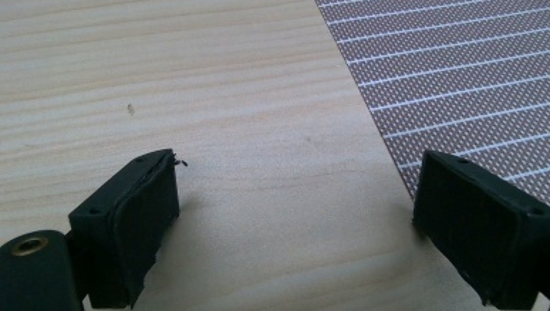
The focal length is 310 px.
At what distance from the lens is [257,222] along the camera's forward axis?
101 mm

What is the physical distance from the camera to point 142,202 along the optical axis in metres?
0.069

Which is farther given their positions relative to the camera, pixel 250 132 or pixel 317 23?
pixel 317 23

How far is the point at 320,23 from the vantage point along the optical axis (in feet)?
0.476

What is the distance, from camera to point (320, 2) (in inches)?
5.98

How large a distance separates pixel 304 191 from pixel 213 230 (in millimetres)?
33

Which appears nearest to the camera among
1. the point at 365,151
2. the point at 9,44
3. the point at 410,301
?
the point at 410,301

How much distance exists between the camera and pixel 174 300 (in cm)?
8.9

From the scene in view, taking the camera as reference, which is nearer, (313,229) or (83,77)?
(313,229)

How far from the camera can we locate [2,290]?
4.7 cm

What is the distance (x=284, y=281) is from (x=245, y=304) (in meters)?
0.013

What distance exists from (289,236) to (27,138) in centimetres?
10.4

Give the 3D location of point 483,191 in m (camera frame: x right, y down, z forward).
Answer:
(0.045, 0.008, 0.067)

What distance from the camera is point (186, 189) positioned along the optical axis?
4.15 inches

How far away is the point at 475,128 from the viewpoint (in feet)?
0.388

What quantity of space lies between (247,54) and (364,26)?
2.24 inches

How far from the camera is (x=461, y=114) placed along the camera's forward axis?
12.1 centimetres

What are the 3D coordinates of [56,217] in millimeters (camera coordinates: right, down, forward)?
(-72, 21, 100)

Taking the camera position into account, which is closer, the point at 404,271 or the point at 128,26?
the point at 404,271

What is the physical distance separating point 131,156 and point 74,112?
3.3cm

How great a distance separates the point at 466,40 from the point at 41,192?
18.4 centimetres

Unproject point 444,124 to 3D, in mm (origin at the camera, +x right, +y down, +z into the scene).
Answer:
(65, -12, 119)

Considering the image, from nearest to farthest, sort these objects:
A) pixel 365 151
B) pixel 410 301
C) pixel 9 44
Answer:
1. pixel 410 301
2. pixel 365 151
3. pixel 9 44
